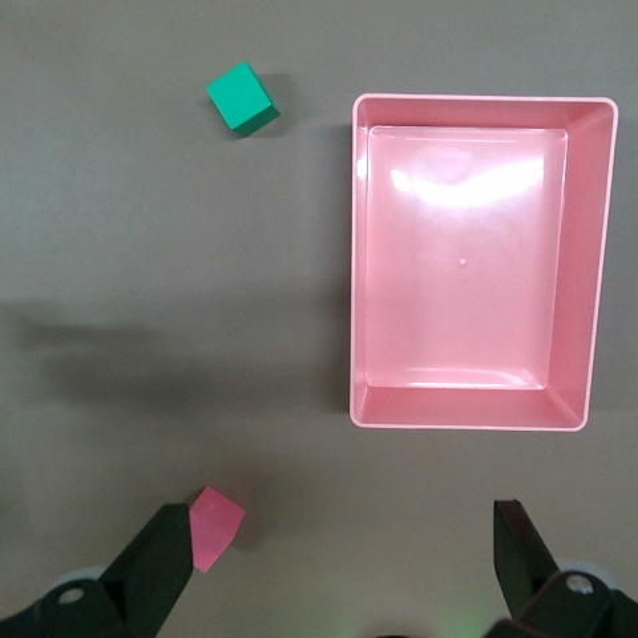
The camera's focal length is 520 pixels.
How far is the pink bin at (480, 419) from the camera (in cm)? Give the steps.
Actual size ≈ 32.2 cm
Edges: (480, 428), (485, 97)
Size in pixels = √((485 - 480)² + (428 - 97)²) = 331 px
Distance from the camera = focal length × actual size / size in pixels = 520 × 32.2 / 331 = 50.6 cm
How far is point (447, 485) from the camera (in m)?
0.643
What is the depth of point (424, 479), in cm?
64.2
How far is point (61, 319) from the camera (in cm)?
60.9
